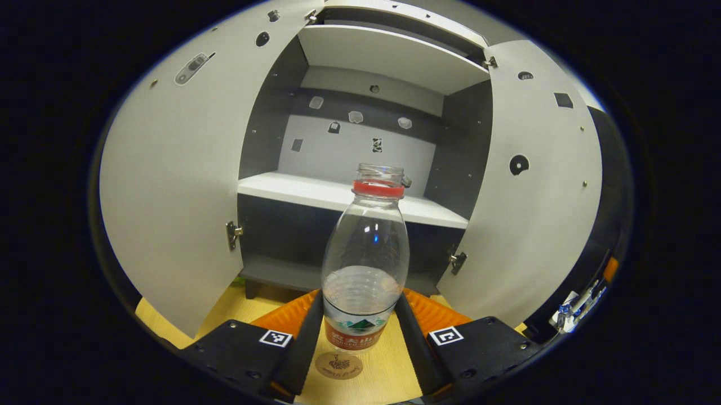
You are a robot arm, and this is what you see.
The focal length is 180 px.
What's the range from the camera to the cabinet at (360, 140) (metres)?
0.527 m.

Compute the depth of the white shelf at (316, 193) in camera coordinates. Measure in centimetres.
32.8 cm.

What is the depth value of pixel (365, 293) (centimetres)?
9.7 cm.

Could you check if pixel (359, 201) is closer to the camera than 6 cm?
No.

